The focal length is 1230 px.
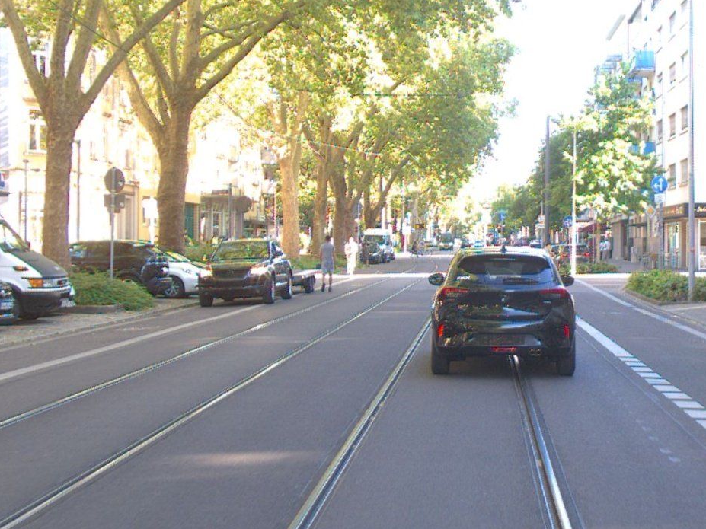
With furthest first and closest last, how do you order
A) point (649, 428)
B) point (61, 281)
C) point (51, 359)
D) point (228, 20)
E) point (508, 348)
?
point (228, 20) > point (61, 281) > point (51, 359) > point (508, 348) > point (649, 428)

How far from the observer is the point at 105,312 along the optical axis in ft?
96.4

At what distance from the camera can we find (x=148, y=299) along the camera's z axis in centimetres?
3170

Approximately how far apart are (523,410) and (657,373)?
157 inches

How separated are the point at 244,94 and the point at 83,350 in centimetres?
4038

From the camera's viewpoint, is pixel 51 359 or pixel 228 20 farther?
pixel 228 20

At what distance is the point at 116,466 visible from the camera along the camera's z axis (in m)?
8.71

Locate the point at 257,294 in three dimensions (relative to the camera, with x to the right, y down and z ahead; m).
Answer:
(-2.45, 0.74, 32.58)

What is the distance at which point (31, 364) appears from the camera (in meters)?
17.3

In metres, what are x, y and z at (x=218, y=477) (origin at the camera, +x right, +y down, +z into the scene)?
(-0.87, 1.33, 8.28)

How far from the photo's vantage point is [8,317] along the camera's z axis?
76.5 feet

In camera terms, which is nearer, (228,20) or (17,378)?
(17,378)

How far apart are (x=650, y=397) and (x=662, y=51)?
62984 mm

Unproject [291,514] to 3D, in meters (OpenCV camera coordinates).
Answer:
(-0.34, 1.35, 7.11)

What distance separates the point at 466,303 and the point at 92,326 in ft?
46.2

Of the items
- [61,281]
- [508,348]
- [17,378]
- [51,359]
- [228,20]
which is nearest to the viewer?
[508,348]

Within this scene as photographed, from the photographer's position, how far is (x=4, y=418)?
1142cm

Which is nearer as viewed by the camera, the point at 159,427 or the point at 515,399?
the point at 159,427

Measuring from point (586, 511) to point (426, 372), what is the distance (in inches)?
301

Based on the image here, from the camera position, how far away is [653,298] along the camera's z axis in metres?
34.7

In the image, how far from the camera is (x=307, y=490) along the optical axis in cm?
779

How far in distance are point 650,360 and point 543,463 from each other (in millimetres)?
8388

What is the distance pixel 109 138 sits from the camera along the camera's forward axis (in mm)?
71762
